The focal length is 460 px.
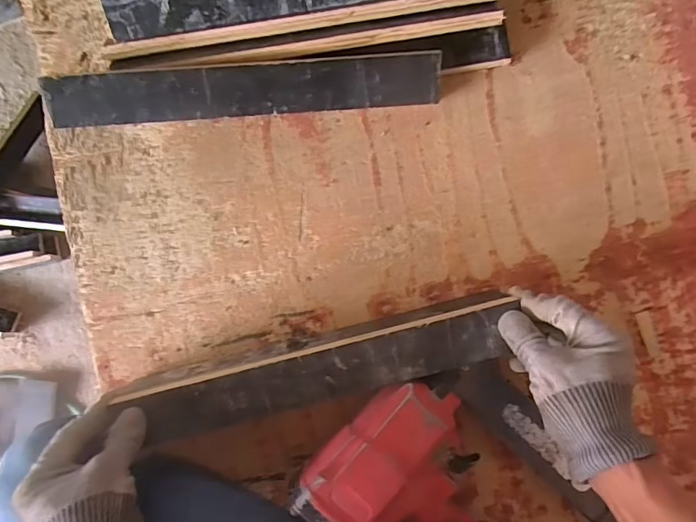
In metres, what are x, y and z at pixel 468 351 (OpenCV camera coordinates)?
(0.106, 0.080, 0.410)

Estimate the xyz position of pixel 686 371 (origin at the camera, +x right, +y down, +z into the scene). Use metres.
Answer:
(0.343, 0.112, 0.475)

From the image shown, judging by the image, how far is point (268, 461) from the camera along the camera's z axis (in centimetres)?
46.9

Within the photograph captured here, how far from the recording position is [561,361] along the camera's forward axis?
34.8 cm

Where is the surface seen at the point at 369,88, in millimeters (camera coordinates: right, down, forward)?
(21, -167, 444)

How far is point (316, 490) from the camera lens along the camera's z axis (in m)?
0.39

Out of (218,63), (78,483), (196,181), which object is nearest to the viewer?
(78,483)

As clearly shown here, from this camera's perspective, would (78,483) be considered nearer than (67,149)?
Yes

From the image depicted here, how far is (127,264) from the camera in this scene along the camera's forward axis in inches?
18.40

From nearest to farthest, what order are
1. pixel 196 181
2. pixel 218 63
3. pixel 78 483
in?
pixel 78 483 < pixel 218 63 < pixel 196 181

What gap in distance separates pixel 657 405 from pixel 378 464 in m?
0.30

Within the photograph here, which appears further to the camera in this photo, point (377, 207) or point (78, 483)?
point (377, 207)

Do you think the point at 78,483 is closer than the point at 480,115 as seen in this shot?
Yes

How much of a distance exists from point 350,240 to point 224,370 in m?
0.17

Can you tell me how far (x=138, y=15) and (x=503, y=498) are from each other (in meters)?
0.59

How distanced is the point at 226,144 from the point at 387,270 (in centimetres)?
21.0

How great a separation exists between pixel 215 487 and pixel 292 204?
0.30 metres

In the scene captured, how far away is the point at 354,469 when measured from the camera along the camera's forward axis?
390mm

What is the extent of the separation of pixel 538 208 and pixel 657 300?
153mm

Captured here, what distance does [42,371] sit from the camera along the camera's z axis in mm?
1120

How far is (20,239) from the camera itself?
42.87 inches

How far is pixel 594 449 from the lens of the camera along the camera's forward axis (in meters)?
0.32

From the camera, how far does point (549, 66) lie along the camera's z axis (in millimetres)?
473
